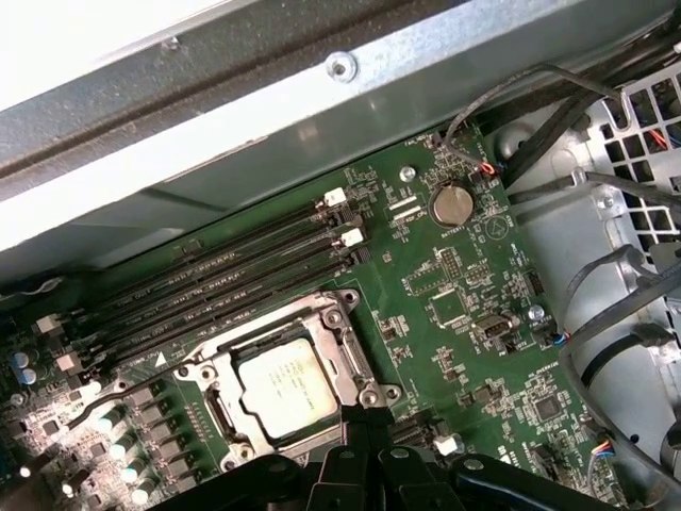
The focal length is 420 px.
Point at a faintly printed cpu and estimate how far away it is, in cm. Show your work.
Position in the image: (282, 385)
Edge pixels: (266, 351), (302, 428)
Apparent size = sqrt((302 - 266)**2 + (428 - 351)**2) = 85 px
True size ~ 4.4 cm
Depth = focal length * true size / apparent size = 420 * 4.4 / 85 = 21.7 cm
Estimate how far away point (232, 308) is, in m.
0.213
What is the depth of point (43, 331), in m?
0.194
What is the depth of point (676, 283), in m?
0.152
